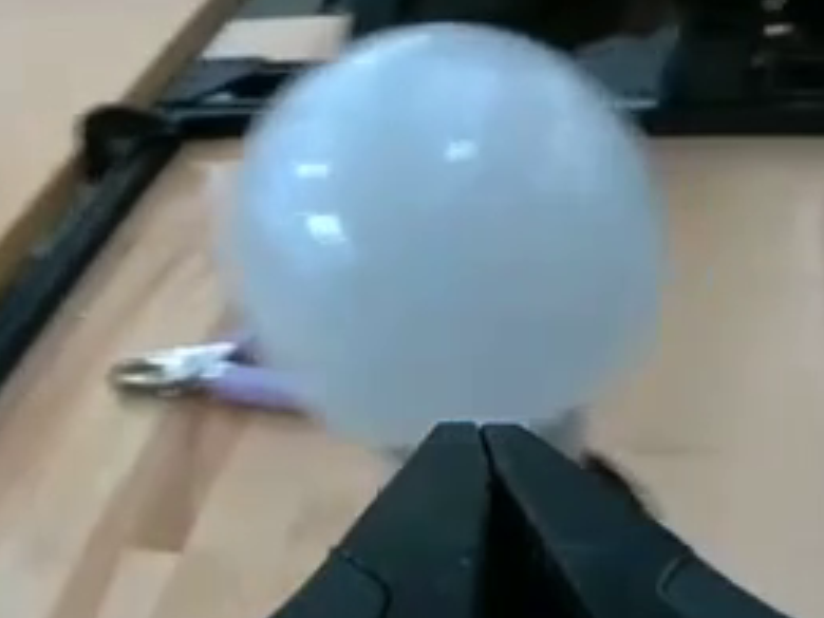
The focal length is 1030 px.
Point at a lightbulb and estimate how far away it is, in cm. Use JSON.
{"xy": [445, 213], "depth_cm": 12.6}
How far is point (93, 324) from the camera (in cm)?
59.1
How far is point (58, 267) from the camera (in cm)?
61.9
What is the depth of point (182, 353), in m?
0.536
